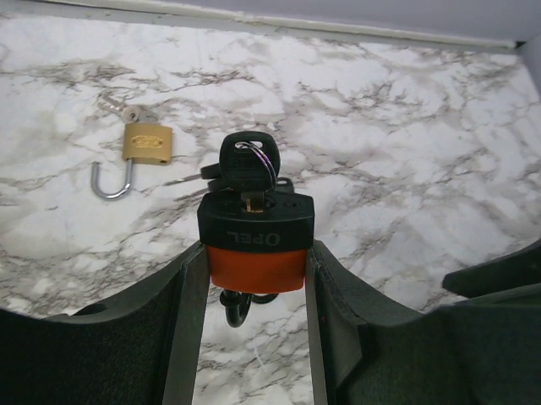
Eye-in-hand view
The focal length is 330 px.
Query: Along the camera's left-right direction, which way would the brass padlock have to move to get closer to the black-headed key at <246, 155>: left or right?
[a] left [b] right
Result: [b]
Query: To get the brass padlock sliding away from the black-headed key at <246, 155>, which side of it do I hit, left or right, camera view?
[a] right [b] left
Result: [a]
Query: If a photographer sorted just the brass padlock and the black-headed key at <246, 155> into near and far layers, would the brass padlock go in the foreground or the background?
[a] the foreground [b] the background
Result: [b]
